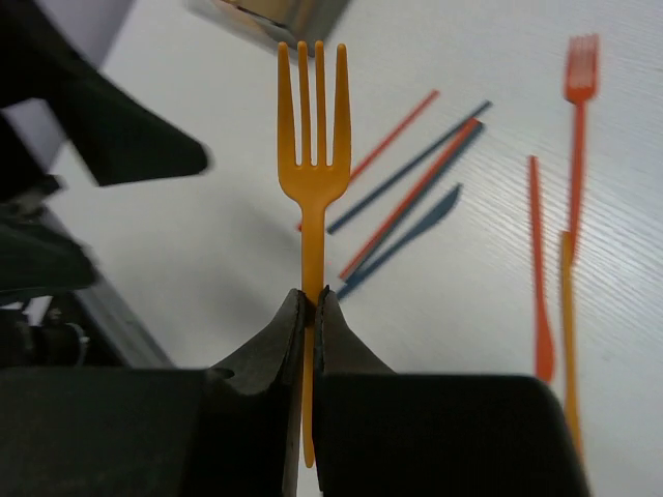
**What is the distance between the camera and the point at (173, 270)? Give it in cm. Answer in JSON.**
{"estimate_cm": 50}

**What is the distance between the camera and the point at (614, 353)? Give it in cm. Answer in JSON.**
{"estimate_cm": 29}

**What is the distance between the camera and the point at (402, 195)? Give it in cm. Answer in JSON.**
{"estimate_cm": 38}

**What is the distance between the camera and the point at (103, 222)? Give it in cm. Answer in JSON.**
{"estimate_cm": 58}

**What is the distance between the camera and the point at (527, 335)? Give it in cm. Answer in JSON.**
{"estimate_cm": 32}

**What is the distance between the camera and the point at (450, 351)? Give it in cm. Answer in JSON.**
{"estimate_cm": 34}

